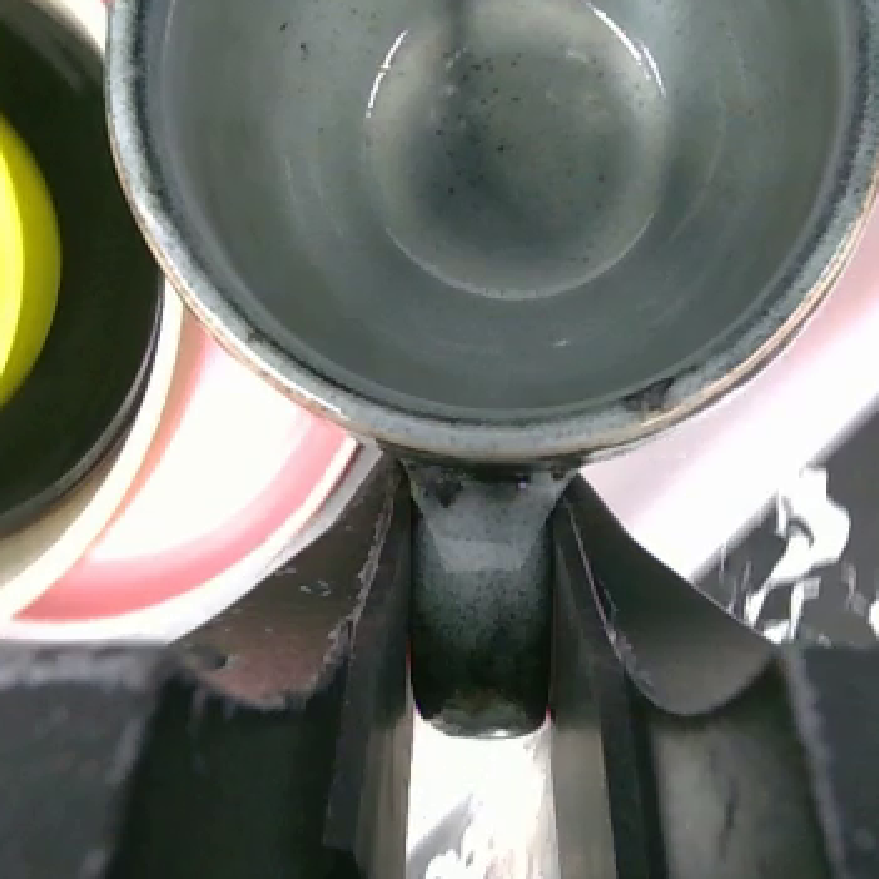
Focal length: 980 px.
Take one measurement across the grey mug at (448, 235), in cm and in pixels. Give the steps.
Physical span ≈ 7.2 cm
Edges: (146, 235), (857, 235)
Apparent span = 857 - 146 = 711 px
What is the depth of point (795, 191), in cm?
10.6
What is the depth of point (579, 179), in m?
0.14
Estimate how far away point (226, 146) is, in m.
0.12
